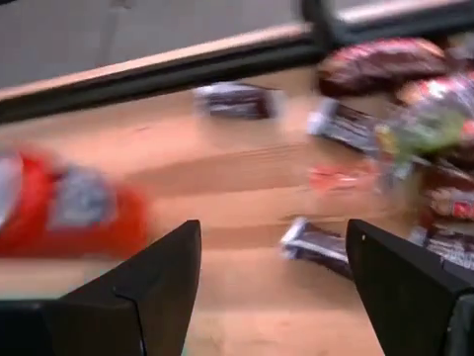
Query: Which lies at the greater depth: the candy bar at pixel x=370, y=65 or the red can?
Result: the candy bar
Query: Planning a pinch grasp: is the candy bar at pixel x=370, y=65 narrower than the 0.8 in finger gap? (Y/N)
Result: N
